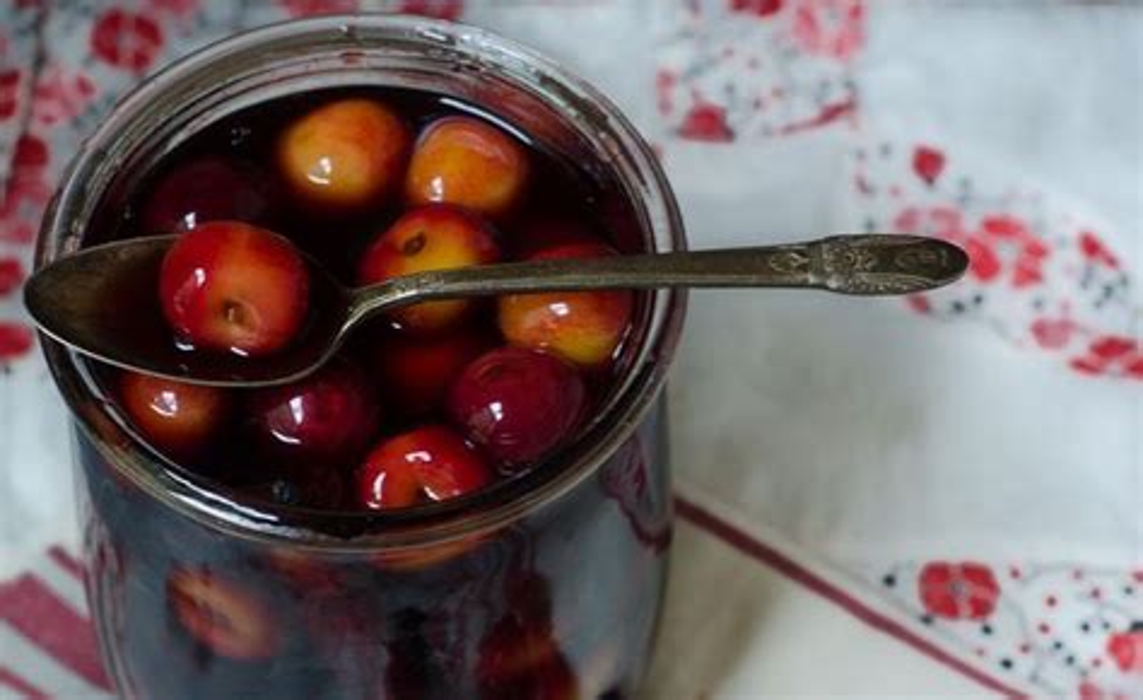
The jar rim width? Approx. 4 inches.
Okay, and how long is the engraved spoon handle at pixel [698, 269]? Approx. 4 inches.
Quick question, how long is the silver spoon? Approx. 6 inches.
